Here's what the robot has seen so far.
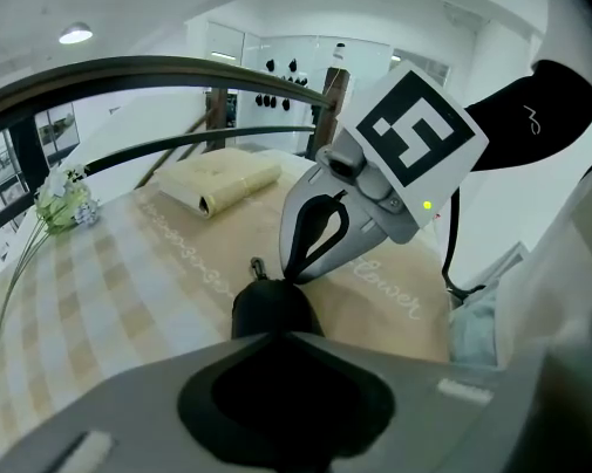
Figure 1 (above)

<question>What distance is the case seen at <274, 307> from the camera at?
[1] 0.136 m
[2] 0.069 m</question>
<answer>[1] 0.136 m</answer>
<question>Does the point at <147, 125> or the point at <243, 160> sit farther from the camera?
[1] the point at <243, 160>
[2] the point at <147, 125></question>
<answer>[2] the point at <147, 125></answer>
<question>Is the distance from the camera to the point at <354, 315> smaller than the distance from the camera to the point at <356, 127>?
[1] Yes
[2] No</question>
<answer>[2] No</answer>
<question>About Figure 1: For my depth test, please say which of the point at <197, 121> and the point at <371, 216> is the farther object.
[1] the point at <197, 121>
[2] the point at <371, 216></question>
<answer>[1] the point at <197, 121></answer>
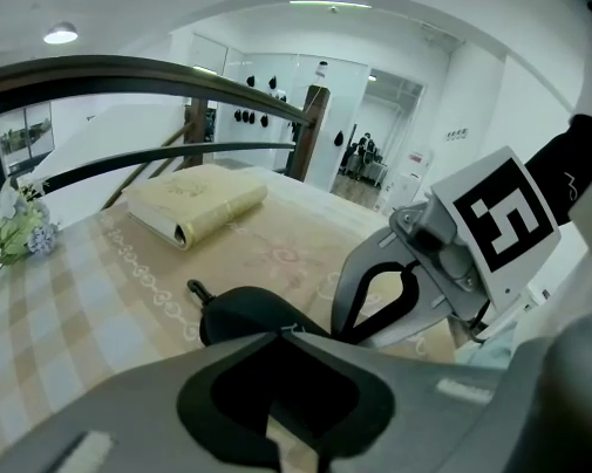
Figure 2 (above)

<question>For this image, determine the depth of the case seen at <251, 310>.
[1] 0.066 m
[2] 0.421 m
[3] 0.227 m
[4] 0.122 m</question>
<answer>[4] 0.122 m</answer>
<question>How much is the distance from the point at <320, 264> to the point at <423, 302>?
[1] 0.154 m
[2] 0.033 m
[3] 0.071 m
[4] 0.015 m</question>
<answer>[1] 0.154 m</answer>
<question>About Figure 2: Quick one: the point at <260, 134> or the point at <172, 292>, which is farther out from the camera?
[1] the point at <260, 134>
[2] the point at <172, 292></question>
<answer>[1] the point at <260, 134></answer>
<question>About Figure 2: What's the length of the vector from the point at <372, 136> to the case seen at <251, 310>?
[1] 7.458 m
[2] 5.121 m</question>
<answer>[2] 5.121 m</answer>
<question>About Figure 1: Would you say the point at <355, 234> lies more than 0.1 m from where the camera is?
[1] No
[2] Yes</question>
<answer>[2] Yes</answer>
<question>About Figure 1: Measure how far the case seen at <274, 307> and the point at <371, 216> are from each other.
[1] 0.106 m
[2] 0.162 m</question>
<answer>[1] 0.106 m</answer>
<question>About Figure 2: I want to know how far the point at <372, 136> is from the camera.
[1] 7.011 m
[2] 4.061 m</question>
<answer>[2] 4.061 m</answer>
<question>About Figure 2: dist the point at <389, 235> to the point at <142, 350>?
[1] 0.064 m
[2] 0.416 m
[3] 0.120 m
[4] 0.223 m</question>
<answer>[4] 0.223 m</answer>
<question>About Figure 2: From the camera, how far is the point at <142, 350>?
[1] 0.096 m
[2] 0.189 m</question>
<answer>[1] 0.096 m</answer>
